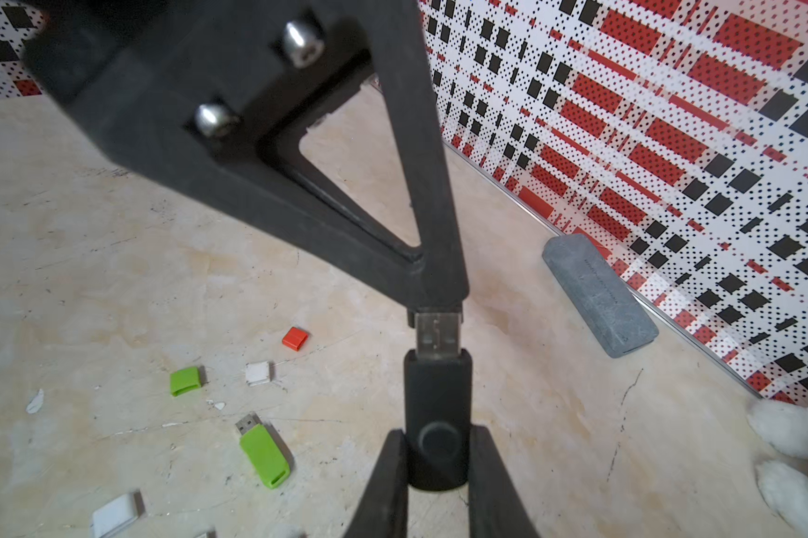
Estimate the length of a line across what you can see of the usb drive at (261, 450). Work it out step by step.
Real size ≈ 5.7 cm
Opposite edges: (242, 418), (281, 483)
Size in pixels = √((281 - 242)² + (483 - 418)²) = 76 px
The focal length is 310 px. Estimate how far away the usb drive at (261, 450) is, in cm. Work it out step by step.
Depth = focal length × real size / size in pixels = 310 × 5.7 / 76 = 23.2 cm
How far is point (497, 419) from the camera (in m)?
0.300
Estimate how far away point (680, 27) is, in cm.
34.4
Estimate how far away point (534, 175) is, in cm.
54.6
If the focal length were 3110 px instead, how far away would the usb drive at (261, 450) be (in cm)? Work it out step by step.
Depth = focal length × real size / size in pixels = 3110 × 5.7 / 76 = 233.2 cm
